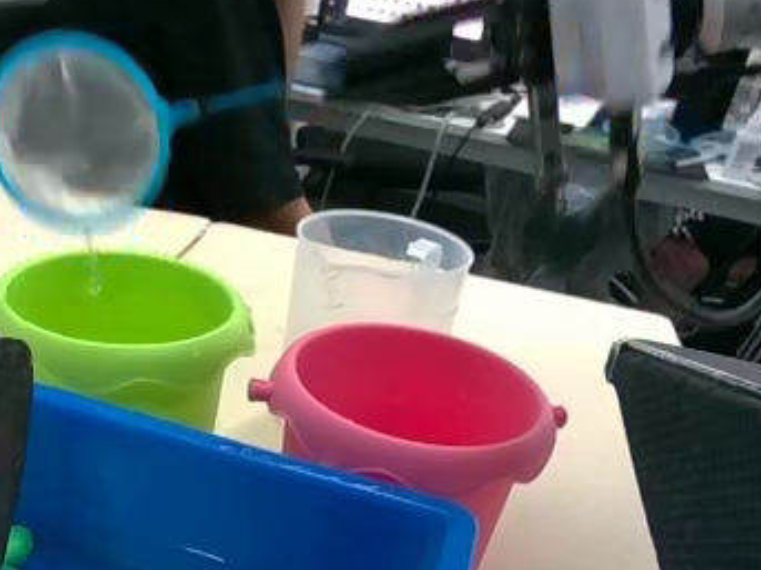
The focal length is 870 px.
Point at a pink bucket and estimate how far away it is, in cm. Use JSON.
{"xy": [391, 402], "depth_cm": 38.9}
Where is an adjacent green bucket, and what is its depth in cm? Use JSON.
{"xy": [149, 351], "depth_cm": 33.6}
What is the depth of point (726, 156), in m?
1.11
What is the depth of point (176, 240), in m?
0.71
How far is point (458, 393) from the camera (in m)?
0.38
